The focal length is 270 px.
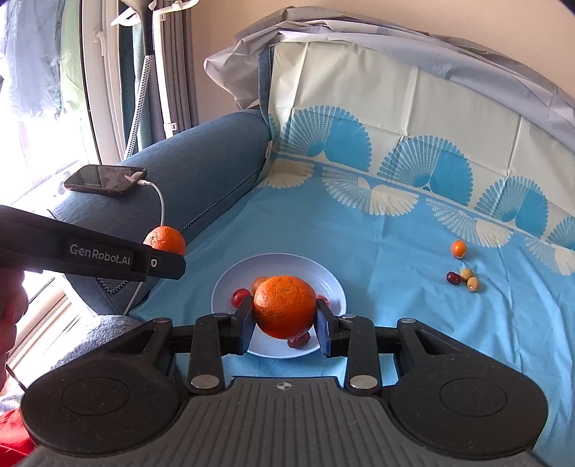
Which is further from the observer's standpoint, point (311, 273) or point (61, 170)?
point (61, 170)

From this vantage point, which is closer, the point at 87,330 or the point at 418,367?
the point at 418,367

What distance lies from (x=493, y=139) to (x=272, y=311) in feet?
2.45

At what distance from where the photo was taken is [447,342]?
0.233 feet

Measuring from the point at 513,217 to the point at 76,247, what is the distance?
0.89 metres

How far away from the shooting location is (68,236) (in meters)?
0.08

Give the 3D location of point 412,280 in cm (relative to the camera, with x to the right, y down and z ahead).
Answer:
(23.2, 7.2, 45.1)

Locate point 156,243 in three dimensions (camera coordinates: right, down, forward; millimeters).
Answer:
(-96, 2, 185)

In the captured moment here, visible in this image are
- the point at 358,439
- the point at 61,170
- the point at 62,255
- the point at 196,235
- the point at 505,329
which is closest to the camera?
the point at 358,439

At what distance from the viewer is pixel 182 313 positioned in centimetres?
37.0

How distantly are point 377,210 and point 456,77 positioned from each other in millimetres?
421

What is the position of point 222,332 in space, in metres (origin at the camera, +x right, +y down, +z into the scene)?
(-0.023, 0.034, 0.093)

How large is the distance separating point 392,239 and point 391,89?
1.288 feet

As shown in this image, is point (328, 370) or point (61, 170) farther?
point (61, 170)

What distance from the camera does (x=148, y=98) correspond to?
0.74 metres

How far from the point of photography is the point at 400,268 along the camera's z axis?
18.74 inches

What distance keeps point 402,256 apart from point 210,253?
1.207ft

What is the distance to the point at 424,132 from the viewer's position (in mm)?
591

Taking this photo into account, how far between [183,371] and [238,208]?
409 millimetres

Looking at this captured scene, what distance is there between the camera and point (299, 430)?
4.3 cm

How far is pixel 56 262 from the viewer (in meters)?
0.08

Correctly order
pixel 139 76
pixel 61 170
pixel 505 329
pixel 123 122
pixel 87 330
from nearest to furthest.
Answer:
pixel 87 330 < pixel 505 329 < pixel 139 76 < pixel 123 122 < pixel 61 170

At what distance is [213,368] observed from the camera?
64mm
